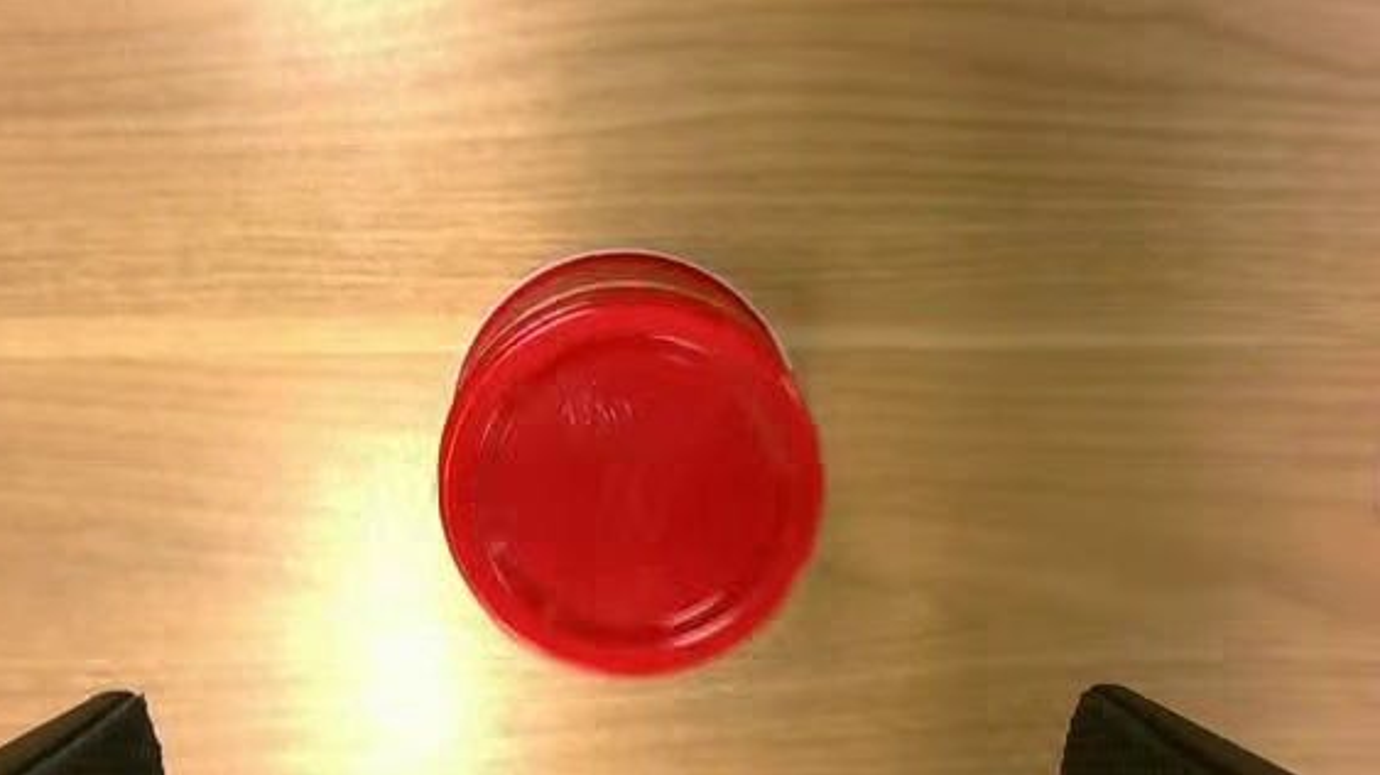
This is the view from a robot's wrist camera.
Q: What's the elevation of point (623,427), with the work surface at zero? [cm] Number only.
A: 11.1
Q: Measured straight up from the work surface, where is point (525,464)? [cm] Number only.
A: 11.2
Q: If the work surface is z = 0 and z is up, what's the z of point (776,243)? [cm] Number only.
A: 0.0
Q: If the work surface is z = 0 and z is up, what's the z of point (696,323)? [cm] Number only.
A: 11.1
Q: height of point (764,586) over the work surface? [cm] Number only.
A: 11.1
